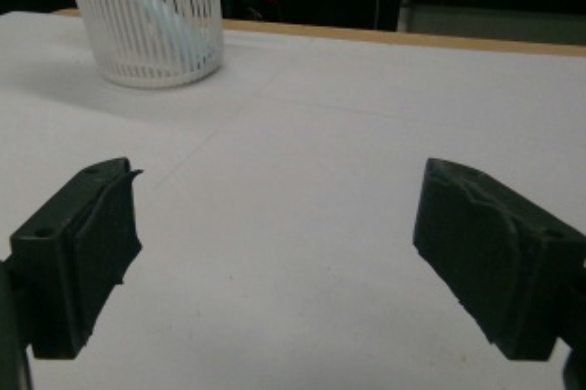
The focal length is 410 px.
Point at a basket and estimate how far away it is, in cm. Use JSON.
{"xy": [149, 14], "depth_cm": 31.6}
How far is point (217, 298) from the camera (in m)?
0.18
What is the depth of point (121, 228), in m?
0.09
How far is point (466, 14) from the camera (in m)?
1.41
